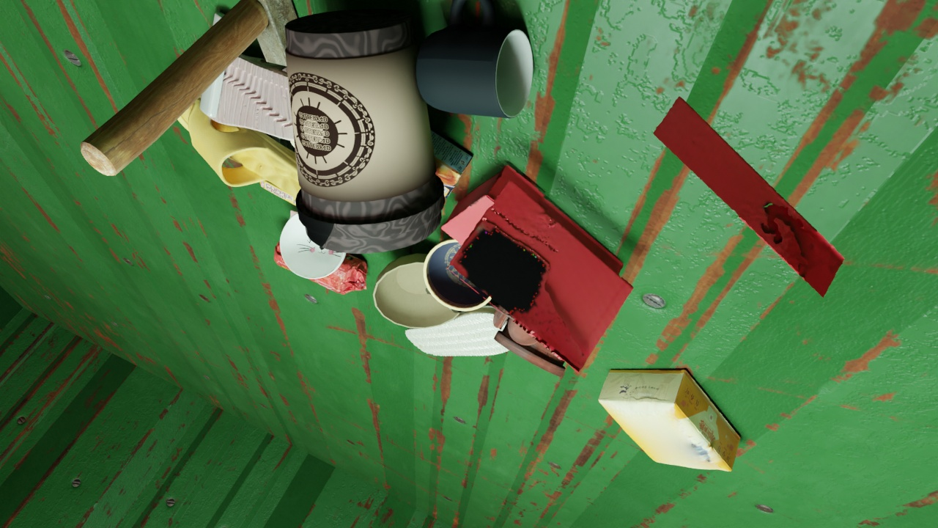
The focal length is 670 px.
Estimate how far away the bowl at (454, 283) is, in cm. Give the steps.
Edges: (437, 243), (475, 310)
Actual size parallel to the image plane ≈ 11.4 cm
Size in the image = sqrt((475 - 437)^2 + (310 - 243)^2) = 77 px
Distance from the camera = focal length * actual size / size in the image = 670 * 11.4 / 77 = 99.2 cm
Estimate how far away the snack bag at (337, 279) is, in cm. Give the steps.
Edges: (273, 258), (366, 273)
Actual size parallel to the image plane ≈ 16.9 cm
Size in the image = sqrt((366 - 273)^2 + (273 - 258)^2) = 94 px
Distance from the camera = focal length * actual size / size in the image = 670 * 16.9 / 94 = 120.5 cm
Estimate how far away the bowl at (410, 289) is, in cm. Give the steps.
Edges: (397, 258), (435, 325)
Actual size parallel to the image plane ≈ 12.5 cm
Size in the image = sqrt((435 - 397)^2 + (325 - 258)^2) = 77 px
Distance from the camera = focal length * actual size / size in the image = 670 * 12.5 / 77 = 108.8 cm
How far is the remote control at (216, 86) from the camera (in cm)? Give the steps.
Edges: (221, 17), (207, 116)
Actual size parallel to the image plane ≈ 13.0 cm
Size in the image = sqrt((221 - 207)^2 + (116 - 17)^2) = 100 px
Distance from the camera = focal length * actual size / size in the image = 670 * 13.0 / 100 = 87.1 cm
